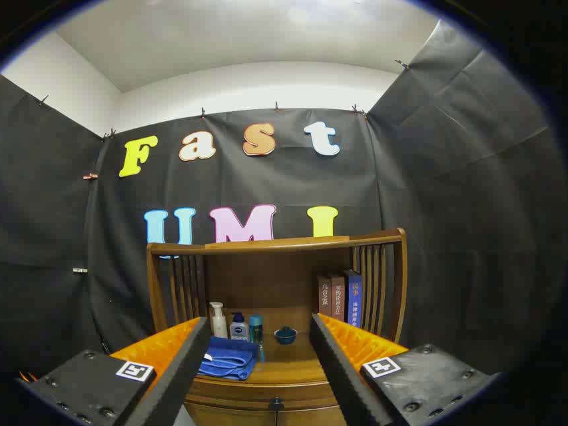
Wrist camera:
> Where along the depth axis is the blue towel, counting from the camera? If something is missing from the image, reply "null".
Roughly 0.407 m from the viewpoint.
> Find the distance between the spot at pixel 301,215 and the camera.
1.135 m, roughly.
> Find the small bowl and give the pixel. If something is missing from the image, reply "null".
285,335
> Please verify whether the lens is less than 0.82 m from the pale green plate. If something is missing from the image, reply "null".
null
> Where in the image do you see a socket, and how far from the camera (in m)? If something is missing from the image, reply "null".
null
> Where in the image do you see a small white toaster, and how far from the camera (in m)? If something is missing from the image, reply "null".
null
